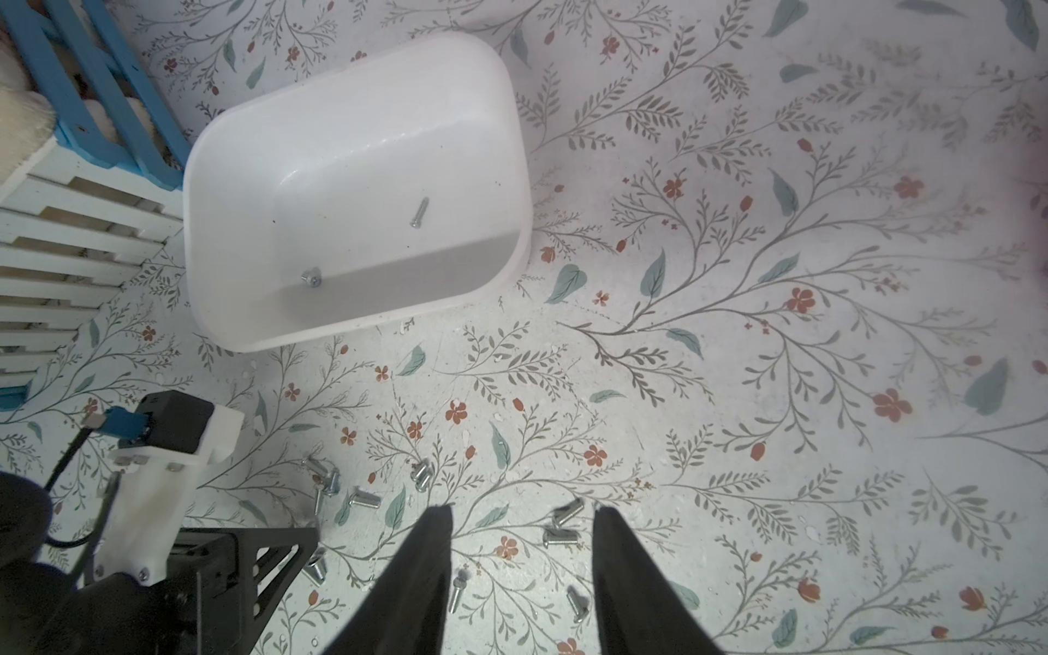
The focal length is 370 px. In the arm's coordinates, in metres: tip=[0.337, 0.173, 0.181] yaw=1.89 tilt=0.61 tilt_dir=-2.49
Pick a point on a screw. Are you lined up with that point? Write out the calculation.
Screw: at (580, 606)
Going straight down, the gripper lands at: (574, 425)
Offset right in the picture ≈ 0.003 m
Offset up in the picture ≈ -0.113 m
Picture right, in the arm's axes = (cos(yaw), sin(yaw)) = (cos(1.89), sin(1.89)) = (-0.314, 0.949)
Picture up, in the arm's axes = (-sin(yaw), cos(yaw)) = (-0.949, -0.314)
Move = offset right × picture right + offset up × picture up = 0.003 × (-0.314, 0.949) + (-0.113) × (-0.949, -0.314) = (0.106, 0.038) m
Target = tip + move = (0.337, 0.173) + (0.106, 0.038) = (0.443, 0.211) m
Distance to move = √(0.106² + 0.038²) = 0.113 m
Lined up (within 0.02 m)? 0.113 ≥ 0.02, so no
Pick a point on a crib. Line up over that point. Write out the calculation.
Crib: at (93, 196)
Going straight down, the gripper lands at: (574, 425)
Offset right in the picture ≈ -0.357 m
Offset up in the picture ≈ 0.154 m
Picture right, in the arm's axes = (cos(yaw), sin(yaw)) = (cos(1.89), sin(1.89)) = (-0.314, 0.949)
Picture up, in the arm's axes = (-sin(yaw), cos(yaw)) = (-0.949, -0.314)
Move = offset right × picture right + offset up × picture up = -0.357 × (-0.314, 0.949) + 0.154 × (-0.949, -0.314) = (-0.034, -0.387) m
Target = tip + move = (0.337, 0.173) + (-0.034, -0.387) = (0.303, -0.214) m
Distance to move = √((-0.034)² + (-0.387)²) = 0.388 m
Already lined up (within 0.02 m)? 0.388 ≥ 0.02, so no
